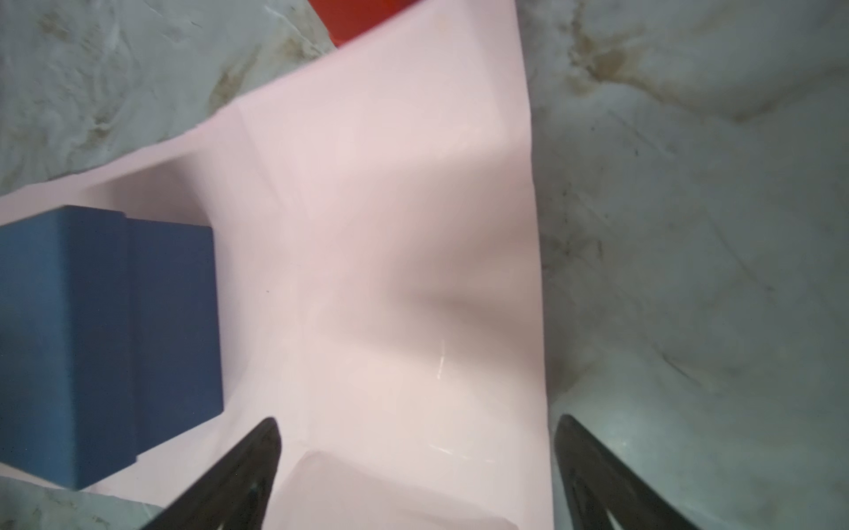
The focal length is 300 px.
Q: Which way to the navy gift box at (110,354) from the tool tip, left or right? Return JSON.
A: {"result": "left"}
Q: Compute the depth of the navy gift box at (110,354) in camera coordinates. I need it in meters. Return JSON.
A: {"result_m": 0.155}
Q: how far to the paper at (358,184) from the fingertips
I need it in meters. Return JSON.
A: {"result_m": 0.118}
